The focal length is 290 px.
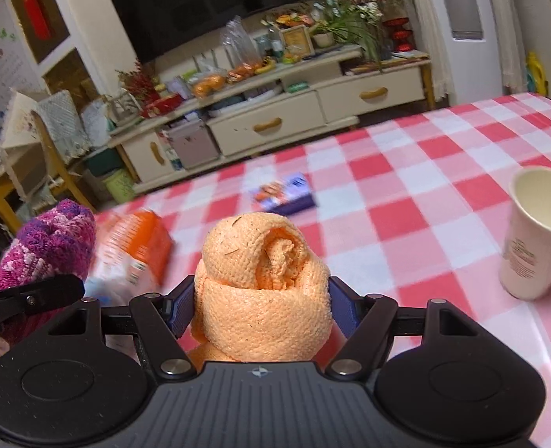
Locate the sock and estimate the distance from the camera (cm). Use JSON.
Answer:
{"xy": [49, 245], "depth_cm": 13.2}

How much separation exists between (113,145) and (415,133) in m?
1.49

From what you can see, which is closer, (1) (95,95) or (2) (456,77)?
(2) (456,77)

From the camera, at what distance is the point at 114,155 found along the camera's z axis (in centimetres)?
146.8

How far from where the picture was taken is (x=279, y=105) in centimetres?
123.7

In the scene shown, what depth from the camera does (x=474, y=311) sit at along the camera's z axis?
0.17 metres

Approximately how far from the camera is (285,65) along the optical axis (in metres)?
1.18

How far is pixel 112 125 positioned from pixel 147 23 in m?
0.64

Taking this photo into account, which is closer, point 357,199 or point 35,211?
point 357,199

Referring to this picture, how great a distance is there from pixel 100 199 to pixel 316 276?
7.139 feet

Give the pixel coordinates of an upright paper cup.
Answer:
(541, 238)

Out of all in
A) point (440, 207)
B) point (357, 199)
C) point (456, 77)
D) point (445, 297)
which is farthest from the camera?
point (456, 77)

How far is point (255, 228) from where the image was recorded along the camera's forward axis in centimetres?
11.5

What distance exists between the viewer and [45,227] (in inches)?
5.44

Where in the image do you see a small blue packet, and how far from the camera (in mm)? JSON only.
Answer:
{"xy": [284, 196], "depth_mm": 324}

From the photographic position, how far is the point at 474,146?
30.8cm

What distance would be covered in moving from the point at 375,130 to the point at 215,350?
41.5 centimetres

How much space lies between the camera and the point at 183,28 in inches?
47.71

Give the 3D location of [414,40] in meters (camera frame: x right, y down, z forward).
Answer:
(0.752, -0.956, 1.189)

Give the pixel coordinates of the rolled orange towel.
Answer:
(263, 288)

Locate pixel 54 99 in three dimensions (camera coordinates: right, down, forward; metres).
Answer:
(-1.267, -0.700, 1.202)
